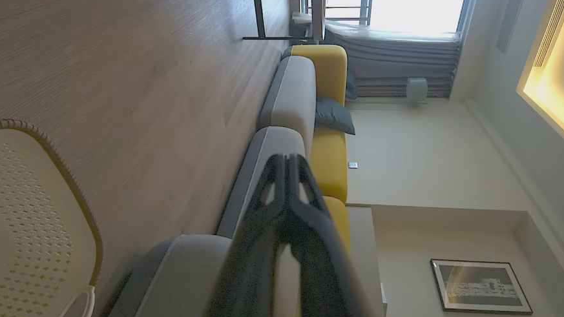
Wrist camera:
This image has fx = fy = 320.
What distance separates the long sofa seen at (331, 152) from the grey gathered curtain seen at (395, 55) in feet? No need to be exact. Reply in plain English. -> Roughly 5 ft in a straight line.
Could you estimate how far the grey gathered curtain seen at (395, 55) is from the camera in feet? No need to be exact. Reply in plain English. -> Looks like 11 ft.
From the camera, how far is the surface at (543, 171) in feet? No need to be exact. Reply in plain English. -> Roughly 8 ft.
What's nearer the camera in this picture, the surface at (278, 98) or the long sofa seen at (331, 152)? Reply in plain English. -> The surface at (278, 98) sits closer.
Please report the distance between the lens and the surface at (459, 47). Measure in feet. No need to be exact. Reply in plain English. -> The depth is 11 ft.
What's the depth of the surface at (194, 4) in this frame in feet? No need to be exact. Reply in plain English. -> Estimated at 4 ft.
